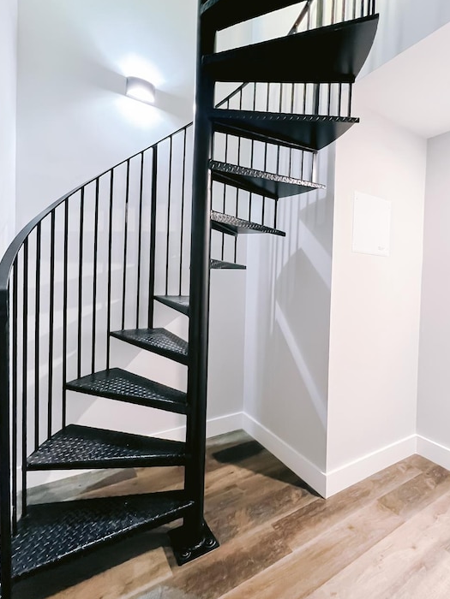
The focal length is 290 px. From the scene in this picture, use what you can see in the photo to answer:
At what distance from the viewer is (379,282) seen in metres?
2.00

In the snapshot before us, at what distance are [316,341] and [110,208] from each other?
1633 mm

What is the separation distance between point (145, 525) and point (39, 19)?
9.77 ft

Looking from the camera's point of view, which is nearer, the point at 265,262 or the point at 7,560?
the point at 7,560

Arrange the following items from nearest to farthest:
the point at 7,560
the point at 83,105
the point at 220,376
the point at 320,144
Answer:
1. the point at 7,560
2. the point at 320,144
3. the point at 83,105
4. the point at 220,376

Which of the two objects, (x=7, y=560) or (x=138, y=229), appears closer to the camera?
(x=7, y=560)

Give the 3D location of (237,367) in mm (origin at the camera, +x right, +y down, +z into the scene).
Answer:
(124, 617, 2701)

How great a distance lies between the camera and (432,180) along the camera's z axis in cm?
214

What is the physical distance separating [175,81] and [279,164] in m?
1.04

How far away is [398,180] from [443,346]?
1.29m

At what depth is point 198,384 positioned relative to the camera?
1.53 metres

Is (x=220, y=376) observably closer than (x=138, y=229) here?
No

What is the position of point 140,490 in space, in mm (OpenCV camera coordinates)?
(-542, 1225, 1947)

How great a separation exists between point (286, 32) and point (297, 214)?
5.35 ft

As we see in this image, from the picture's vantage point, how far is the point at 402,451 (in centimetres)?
223

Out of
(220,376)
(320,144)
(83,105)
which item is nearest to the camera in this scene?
(320,144)

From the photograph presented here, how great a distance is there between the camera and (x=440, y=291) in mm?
2134

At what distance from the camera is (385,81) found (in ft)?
5.22

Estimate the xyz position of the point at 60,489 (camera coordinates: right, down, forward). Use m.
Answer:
(-1.06, 1.22, 1.96)

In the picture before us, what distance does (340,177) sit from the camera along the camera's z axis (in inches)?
69.2

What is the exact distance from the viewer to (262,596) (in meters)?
1.30

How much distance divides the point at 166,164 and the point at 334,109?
1255 millimetres

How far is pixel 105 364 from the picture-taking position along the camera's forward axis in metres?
2.12
